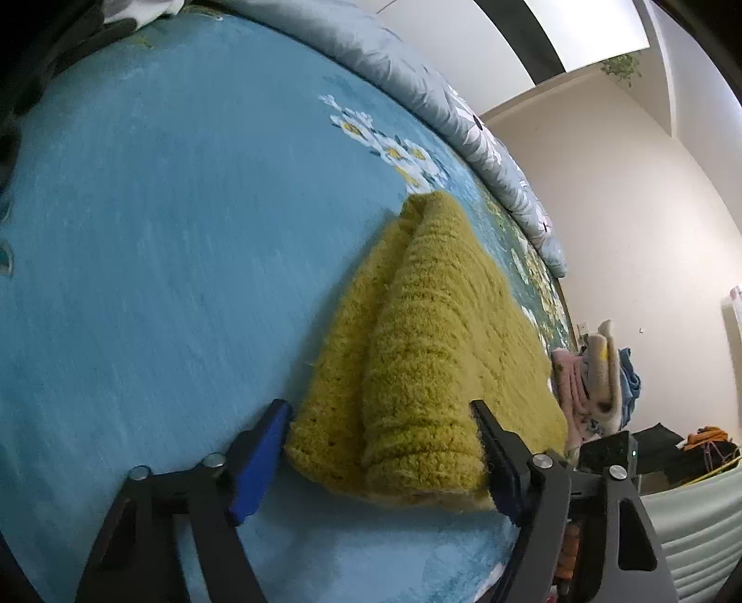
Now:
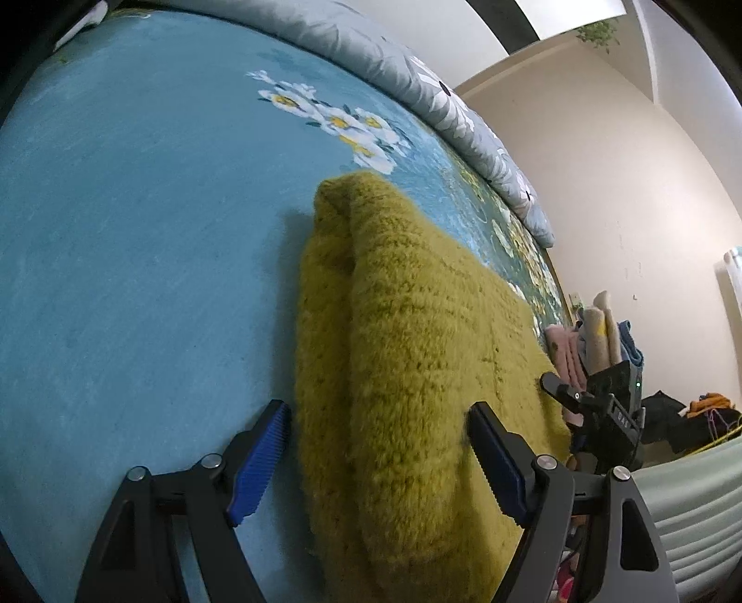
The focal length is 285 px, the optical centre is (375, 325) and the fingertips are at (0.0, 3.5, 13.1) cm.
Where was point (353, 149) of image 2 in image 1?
[405, 179]
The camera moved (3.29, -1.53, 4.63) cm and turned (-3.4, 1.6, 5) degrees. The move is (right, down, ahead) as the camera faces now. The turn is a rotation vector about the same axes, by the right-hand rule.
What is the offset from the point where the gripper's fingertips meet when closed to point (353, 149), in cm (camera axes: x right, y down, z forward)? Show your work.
Same point in image 1: (405, 179)
Lens distortion: too large to triangulate
Depth ≈ 24.1 cm
Right of the camera ≈ -2.1 cm
Down from the camera ≈ -17.3 cm
Offset = (right, down, depth) − fingertips = (-2.1, -17.3, 24.1) − (0.0, 3.5, 13.1) = (-2.1, -20.8, 11.0) cm
Would the fingertips close on that exact spot? no
